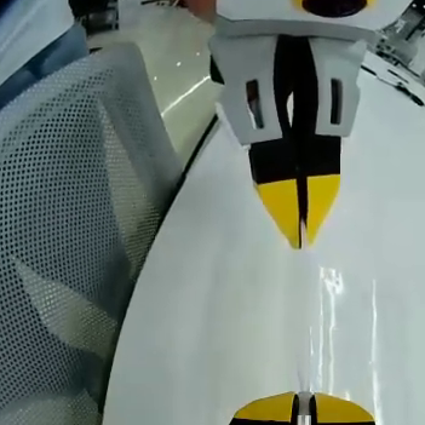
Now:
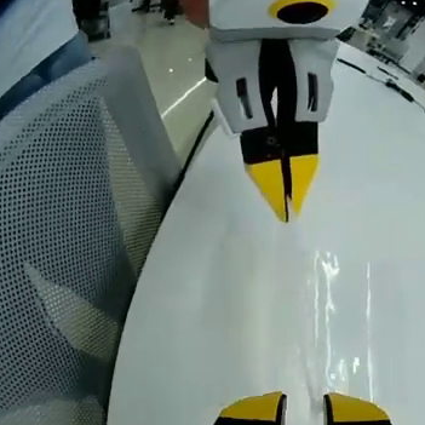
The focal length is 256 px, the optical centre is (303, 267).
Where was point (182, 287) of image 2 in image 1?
[181, 297]
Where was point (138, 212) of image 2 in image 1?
[137, 215]
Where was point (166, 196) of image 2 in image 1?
[166, 199]
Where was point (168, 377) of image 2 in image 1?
[166, 390]
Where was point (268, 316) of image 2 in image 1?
[270, 329]
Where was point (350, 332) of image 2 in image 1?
[353, 346]
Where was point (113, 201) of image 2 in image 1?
[110, 204]
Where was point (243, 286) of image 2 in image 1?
[246, 297]
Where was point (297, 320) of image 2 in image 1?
[300, 334]
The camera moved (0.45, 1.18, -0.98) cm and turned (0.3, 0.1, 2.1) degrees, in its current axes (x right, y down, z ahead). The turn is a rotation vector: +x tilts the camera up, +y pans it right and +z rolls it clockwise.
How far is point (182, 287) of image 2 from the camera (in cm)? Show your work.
Same point in image 1: (181, 297)
Lens distortion: too large to triangulate
Estimated depth ≈ 20.3 cm
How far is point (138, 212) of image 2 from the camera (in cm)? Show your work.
Same point in image 1: (137, 215)
Lens distortion: too large to triangulate
Estimated depth ≈ 20.8 cm
